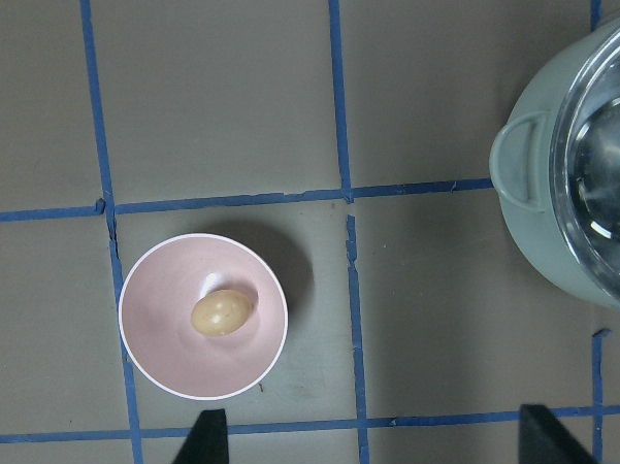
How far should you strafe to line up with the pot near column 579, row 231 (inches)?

right: 6.3 in

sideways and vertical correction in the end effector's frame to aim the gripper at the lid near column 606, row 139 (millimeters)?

right: 219 mm, up: 122 mm

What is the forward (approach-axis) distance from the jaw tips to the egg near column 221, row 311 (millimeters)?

284 mm

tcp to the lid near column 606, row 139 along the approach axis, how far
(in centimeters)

26.5 cm

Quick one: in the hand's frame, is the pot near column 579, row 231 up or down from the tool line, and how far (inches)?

up: 2.0 in

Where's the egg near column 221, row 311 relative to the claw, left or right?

left

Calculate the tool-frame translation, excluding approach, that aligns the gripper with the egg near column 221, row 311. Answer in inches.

left: 4.7 in, down: 1.3 in

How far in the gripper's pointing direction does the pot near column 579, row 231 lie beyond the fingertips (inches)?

7.2 in

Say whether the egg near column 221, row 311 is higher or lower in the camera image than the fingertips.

higher

